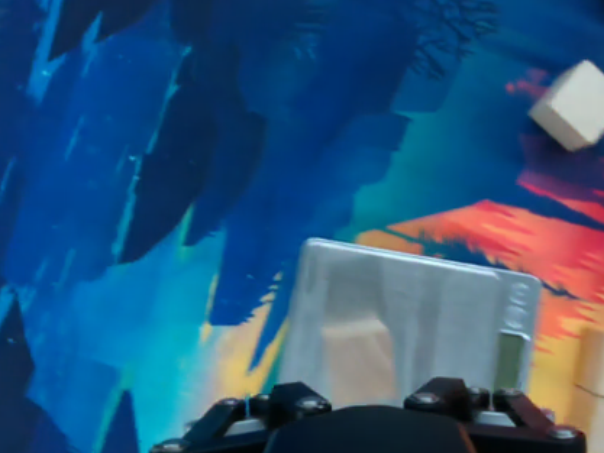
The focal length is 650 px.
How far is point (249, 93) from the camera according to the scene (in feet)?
1.13

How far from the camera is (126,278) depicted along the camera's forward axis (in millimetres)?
343

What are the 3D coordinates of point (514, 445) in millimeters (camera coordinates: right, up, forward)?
(43, -44, 129)

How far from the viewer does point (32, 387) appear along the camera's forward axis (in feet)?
1.13

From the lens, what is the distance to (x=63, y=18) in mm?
343

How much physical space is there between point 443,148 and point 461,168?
0.047 feet

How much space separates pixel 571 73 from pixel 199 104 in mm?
190

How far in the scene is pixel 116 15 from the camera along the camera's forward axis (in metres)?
0.34

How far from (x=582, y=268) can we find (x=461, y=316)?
0.249ft

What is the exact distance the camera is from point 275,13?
34.3 centimetres

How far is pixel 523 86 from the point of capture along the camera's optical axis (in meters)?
0.34

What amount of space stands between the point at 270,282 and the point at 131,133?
10.3 centimetres

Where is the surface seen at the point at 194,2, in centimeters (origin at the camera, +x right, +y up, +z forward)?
(-5.4, 11.5, 34.3)

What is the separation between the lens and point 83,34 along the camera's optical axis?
34.3 cm

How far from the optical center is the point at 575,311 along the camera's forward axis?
34.4cm

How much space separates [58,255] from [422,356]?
0.19 m

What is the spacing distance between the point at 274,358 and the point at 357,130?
126 mm

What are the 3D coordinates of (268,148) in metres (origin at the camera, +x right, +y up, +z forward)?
(-0.017, 0.041, 0.344)
